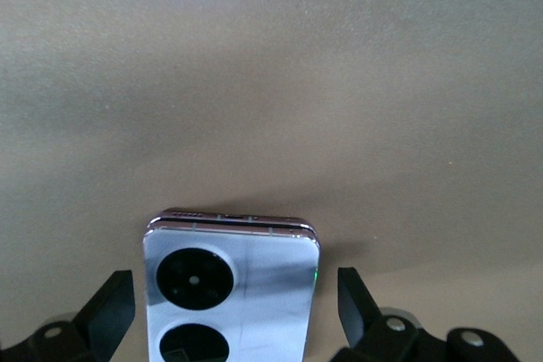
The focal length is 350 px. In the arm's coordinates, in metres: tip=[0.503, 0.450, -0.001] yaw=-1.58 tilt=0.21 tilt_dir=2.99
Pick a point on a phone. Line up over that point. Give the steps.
Phone: pixel (232, 290)
Going straight down, the gripper lands at: (236, 274)
Error right in the image ≈ 0.000 m
Error up in the image ≈ 0.006 m (measured parallel to the ground, though from here the point appears below the landing spot)
Image right, in the arm's axes = (cos(yaw), sin(yaw)) = (cos(-1.58), sin(-1.58)) = (-0.009, -1.000)
Image up, in the arm's axes = (-sin(yaw), cos(yaw)) = (1.000, -0.009)
Move = error right × image right + error up × image up = 0.000 × (-0.009, -1.000) + 0.006 × (1.000, -0.009) = (0.006, 0.000) m
New position = tip + move = (0.503, 0.450) + (0.006, 0.000) = (0.509, 0.450) m
Distance to move = √(0.006² + 0.000²) = 0.006 m
Lined up before the move (within 0.02 m)? 0.006 < 0.02, so yes
